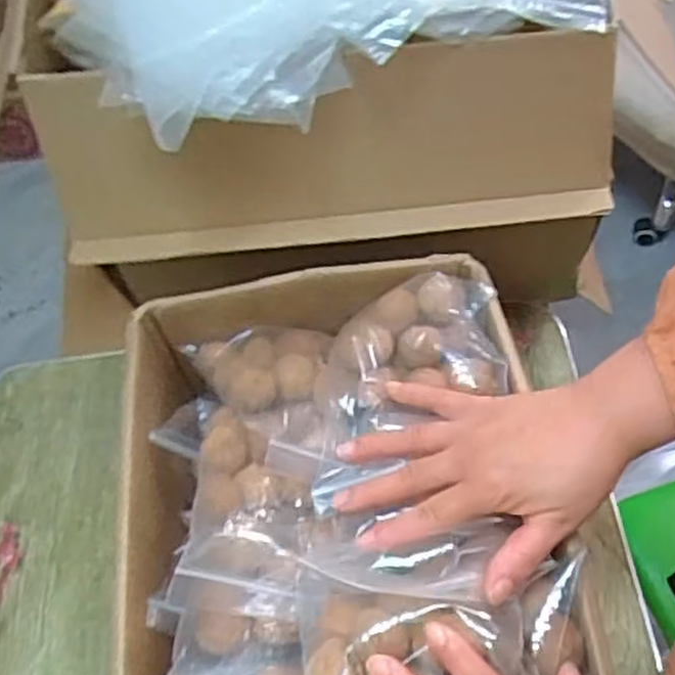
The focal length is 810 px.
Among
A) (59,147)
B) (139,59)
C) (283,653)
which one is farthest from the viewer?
(59,147)

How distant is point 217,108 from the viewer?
50.4 centimetres

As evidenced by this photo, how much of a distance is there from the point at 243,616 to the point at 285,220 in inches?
11.09

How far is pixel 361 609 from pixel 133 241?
31.6 centimetres

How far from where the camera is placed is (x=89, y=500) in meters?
0.699

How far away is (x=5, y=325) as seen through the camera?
1.648 m

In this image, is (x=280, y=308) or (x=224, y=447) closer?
(x=224, y=447)

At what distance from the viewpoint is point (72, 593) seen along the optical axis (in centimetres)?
65.0

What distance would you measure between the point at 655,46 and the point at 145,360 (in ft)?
4.043

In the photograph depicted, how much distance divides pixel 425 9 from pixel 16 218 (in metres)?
1.397

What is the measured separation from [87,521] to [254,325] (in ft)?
0.753

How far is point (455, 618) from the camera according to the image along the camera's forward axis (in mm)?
410

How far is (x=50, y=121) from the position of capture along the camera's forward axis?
0.568 meters

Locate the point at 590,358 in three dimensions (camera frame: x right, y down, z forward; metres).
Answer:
(0.552, 0.045, 1.713)

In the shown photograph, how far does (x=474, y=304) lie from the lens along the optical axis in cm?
54.2

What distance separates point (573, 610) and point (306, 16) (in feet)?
1.281

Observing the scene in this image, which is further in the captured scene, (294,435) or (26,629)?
(26,629)

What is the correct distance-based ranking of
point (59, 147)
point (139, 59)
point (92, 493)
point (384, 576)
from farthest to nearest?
point (92, 493) > point (59, 147) > point (139, 59) > point (384, 576)

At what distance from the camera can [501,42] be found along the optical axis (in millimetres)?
530

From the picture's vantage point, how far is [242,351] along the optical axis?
0.602 m

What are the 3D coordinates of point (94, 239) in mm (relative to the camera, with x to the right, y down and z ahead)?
(-170, -69, 614)

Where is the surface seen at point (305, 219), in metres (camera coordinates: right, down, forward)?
(-0.021, -0.084, 0.597)

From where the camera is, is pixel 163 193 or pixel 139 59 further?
pixel 163 193
